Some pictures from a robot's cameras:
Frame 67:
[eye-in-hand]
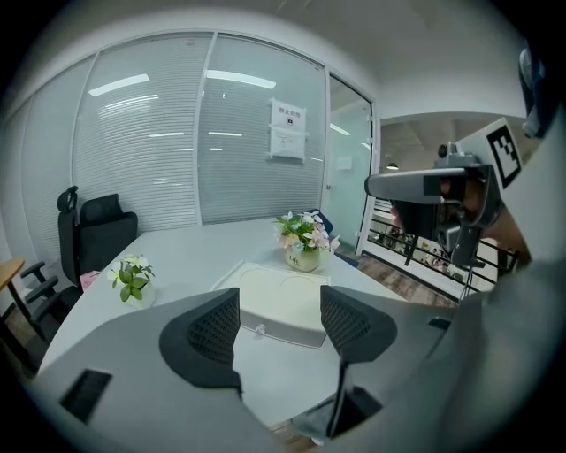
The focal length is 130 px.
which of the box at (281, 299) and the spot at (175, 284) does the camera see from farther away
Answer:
the spot at (175, 284)
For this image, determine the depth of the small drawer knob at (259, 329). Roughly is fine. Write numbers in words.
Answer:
nine inches
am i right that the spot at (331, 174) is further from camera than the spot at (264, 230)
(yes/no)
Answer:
yes
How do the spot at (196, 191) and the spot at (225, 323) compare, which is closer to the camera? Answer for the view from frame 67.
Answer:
the spot at (225, 323)
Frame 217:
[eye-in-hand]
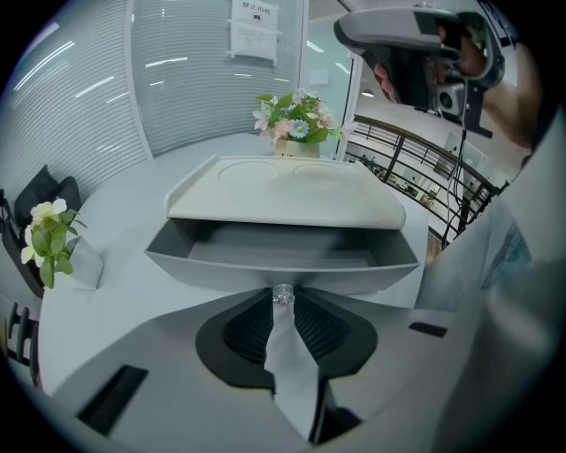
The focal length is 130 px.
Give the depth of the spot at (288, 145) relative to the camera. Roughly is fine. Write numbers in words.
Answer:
eleven inches
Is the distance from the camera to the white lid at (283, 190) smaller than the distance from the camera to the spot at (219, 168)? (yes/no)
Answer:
yes
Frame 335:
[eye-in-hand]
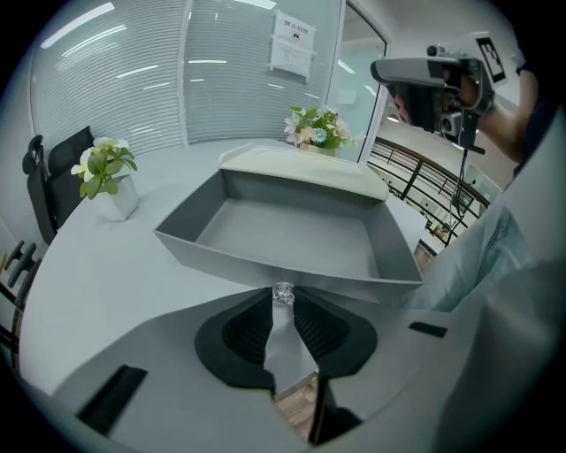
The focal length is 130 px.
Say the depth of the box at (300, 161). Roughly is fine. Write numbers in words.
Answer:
eight inches
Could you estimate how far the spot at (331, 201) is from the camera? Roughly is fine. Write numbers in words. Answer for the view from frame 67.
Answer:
ninety-two inches
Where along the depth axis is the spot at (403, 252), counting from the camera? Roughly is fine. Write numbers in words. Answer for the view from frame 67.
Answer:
sixty-eight inches
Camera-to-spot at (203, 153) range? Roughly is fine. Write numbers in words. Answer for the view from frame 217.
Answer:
eighteen inches
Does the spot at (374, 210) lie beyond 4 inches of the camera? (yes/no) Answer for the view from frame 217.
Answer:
yes
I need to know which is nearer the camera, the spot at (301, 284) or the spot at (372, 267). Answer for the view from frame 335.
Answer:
the spot at (301, 284)
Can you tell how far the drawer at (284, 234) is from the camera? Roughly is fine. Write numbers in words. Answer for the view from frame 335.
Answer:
seven inches
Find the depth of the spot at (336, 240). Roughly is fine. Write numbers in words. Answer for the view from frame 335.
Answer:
seven inches
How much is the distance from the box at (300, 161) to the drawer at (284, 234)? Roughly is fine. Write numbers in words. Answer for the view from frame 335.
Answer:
five inches
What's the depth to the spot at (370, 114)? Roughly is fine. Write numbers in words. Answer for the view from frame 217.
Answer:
seventy inches
